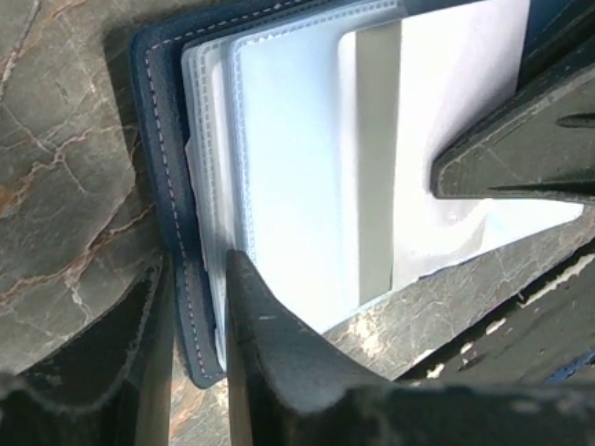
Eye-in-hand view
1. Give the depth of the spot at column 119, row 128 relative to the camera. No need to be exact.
Around 13 cm.
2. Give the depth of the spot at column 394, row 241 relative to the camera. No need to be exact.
Around 18 cm.
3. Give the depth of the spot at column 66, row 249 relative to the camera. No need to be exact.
Around 13 cm.
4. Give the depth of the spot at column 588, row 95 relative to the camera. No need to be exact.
Around 16 cm.
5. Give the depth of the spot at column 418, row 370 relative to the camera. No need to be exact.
Around 24 cm.
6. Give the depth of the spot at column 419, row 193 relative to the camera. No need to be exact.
Around 18 cm.
